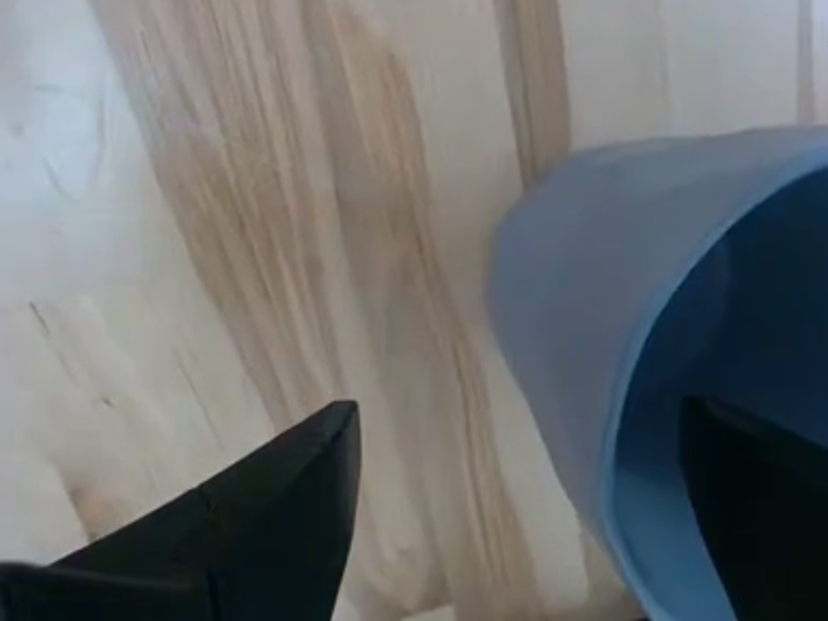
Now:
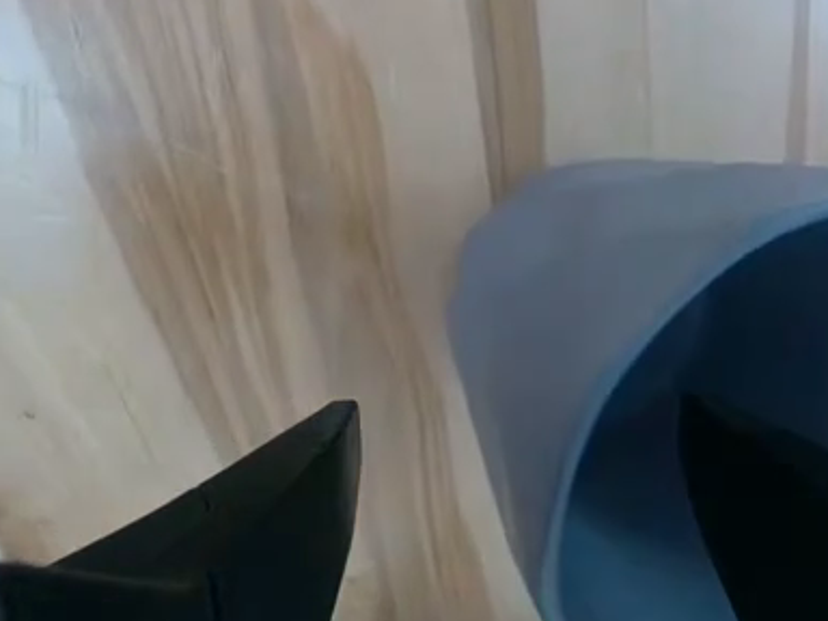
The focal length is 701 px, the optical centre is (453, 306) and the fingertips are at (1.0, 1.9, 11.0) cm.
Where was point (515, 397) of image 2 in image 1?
[554, 365]
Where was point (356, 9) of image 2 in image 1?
[394, 14]
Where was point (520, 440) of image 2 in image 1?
[564, 406]
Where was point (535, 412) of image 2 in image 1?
[574, 378]
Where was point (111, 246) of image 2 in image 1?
[177, 240]
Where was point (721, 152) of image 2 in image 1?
[734, 124]
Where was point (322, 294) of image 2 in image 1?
[370, 278]
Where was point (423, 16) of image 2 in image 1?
[455, 18]
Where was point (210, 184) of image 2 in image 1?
[266, 180]
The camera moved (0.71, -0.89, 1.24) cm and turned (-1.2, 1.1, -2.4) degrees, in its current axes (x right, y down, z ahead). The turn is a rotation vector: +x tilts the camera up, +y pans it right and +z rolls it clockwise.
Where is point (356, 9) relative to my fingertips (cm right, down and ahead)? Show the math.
Same point in image 1: (394, 14)
Lens distortion: small
Without the rotation = (394, 14) rotated by (1.2, -1.1, 2.4) degrees = (393, -6)
Parallax in x = 393 - 356 = 37 px
Pixels from centre = 393 - 453 = -60 px
Depth = (focal length * move right - pixels from centre * move ahead) / parallax = (701 * 0.71 - (-60) * 1.24) / 37 = (497.71 - (-74.4)) / 37 = 572.11 / 37 = 15.5 cm
Right of the camera = (x - centre x) * depth / focal length = (356 - 453) * 15.5 / 701 = -2.1 cm
Down from the camera = (y - centre y) * depth / focal length = (9 - 306) * 15.5 / 701 = -6.6 cm
Offset = (right, down, depth) - fingertips = (-2.1, -6.6, 15.5) - (1.0, 1.9, 11.0) = (-3.1, -8.5, 4.5) cm
Between the fingers? no
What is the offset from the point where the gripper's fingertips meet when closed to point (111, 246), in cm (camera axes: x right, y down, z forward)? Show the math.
Same point in image 1: (177, 240)
Lens distortion: small
Without the rotation = (177, 240) rotated by (1.2, -1.1, 2.4) degrees = (164, 213)
Parallax in x = 164 - 111 = 53 px
Pixels from centre = 164 - 453 = -289 px
Depth = (focal length * move right - pixels from centre * move ahead) / parallax = (701 * 0.71 - (-289) * 1.24) / 53 = (497.71 - (-358.36)) / 53 = 856.07 / 53 = 16.2 cm
Right of the camera = (x - centre x) * depth / focal length = (111 - 453) * 16.2 / 701 = -7.9 cm
Down from the camera = (y - centre y) * depth / focal length = (246 - 306) * 16.2 / 701 = -1.4 cm
Offset = (right, down, depth) - fingertips = (-7.9, -1.4, 16.2) - (1.0, 1.9, 11.0) = (-8.9, -3.3, 5.2) cm
Between the fingers? no
